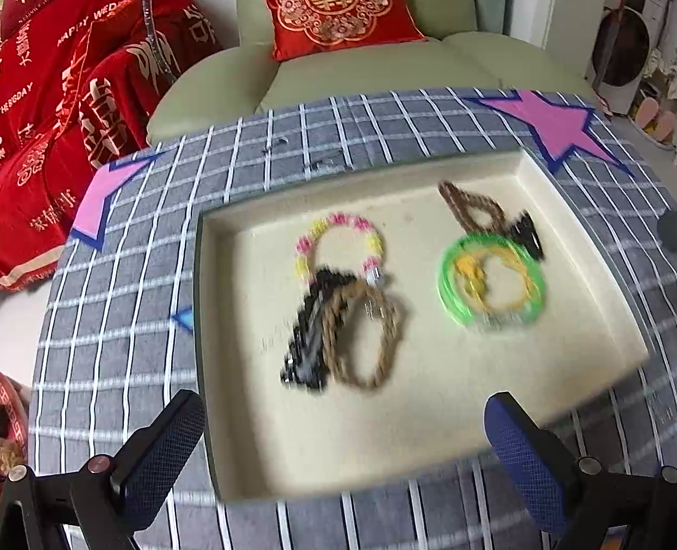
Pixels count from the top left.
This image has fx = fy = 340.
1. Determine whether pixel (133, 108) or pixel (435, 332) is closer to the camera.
From the camera's viewpoint, the closer of pixel (133, 108) and pixel (435, 332) is pixel (435, 332).
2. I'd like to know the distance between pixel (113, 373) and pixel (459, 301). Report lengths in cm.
A string stretched from pixel (113, 373) to pixel (459, 301) would measure 26.3 cm.
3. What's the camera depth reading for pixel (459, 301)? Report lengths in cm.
The camera is separated from pixel (459, 301) by 20.5 cm.
